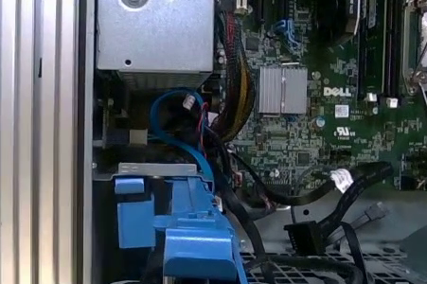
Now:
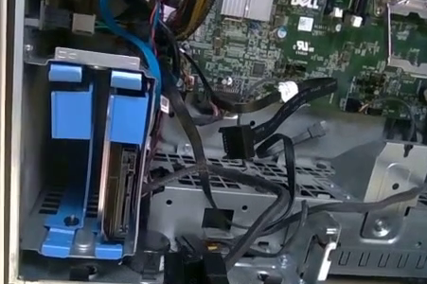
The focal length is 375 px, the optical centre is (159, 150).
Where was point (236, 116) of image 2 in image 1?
[288, 207]
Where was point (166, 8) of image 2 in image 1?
[209, 114]
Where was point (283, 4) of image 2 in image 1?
[316, 96]
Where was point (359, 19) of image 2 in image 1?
[394, 100]
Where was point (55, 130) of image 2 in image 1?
[122, 240]
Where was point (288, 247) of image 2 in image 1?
out of view
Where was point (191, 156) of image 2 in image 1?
[249, 252]
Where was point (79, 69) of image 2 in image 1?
[141, 180]
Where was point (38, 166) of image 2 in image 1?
[101, 276]
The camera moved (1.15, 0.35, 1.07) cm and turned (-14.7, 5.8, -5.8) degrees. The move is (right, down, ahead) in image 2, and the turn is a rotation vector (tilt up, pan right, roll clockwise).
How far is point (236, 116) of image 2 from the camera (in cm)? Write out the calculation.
Same point in image 1: (288, 207)
Lens distortion: small
Corrected for the turn = (288, 207) rotated by (14.7, -5.8, 5.8) degrees = (244, 120)
Shift in x = 244 - 236 = 8 px, too small to triangulate
Depth ≈ 35.2 cm
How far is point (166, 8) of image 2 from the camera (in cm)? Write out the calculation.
Same point in image 1: (209, 114)
Lens distortion: small
Corrected for the turn = (209, 114) rotated by (14.7, -5.8, 5.8) degrees = (181, 17)
Shift in x = 181 - 166 = 15 px
Pixels from centre = 181 - 159 = 22 px
Depth = (focal length · move right - pixels from centre · move ahead) / shift = (375 · 1.15 - 22 · 1.07) / 15 = (431.25 - 23.54) / 15 = 407.71 / 15 = 27.2 cm
